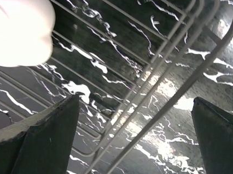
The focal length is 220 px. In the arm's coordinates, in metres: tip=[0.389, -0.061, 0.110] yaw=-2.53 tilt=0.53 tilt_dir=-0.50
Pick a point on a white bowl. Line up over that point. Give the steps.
White bowl: pixel (5, 19)
Spot straight below the gripper: (157, 57)
Error right in the picture ≈ -0.131 m
Error up in the picture ≈ 0.048 m
Picture right, in the arm's axes = (cos(yaw), sin(yaw)) = (cos(-2.53), sin(-2.53)) = (-0.819, -0.574)
Picture up, in the arm's axes = (-sin(yaw), cos(yaw)) = (0.574, -0.819)
Move = error right × picture right + error up × picture up = -0.131 × (-0.819, -0.574) + 0.048 × (0.574, -0.819) = (0.135, 0.036) m
Goal = tip + move = (0.389, -0.061) + (0.135, 0.036) = (0.524, -0.025) m
Distance to move = √(0.135² + 0.036²) = 0.140 m
Lined up before moving (within 0.02 m)? 0.140 ≥ 0.02, so no
